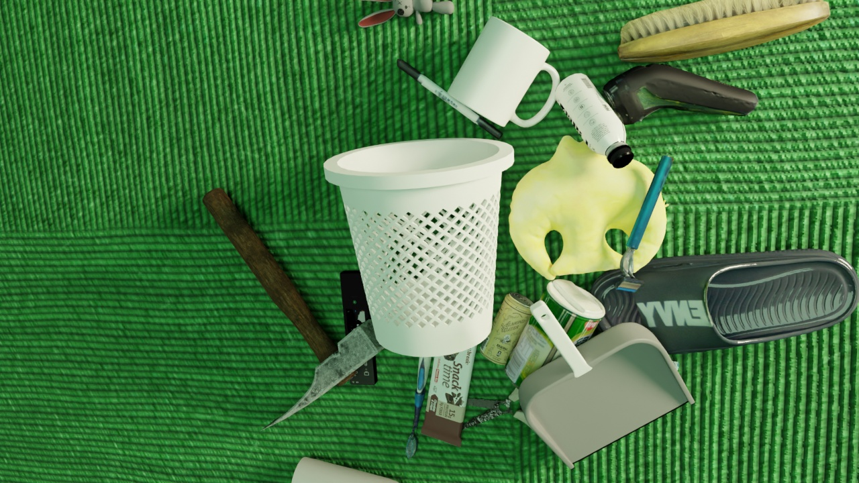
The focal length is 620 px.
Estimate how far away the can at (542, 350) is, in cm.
68.2
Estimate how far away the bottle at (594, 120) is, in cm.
63.6
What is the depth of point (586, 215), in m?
0.634
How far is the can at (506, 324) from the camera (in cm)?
72.6
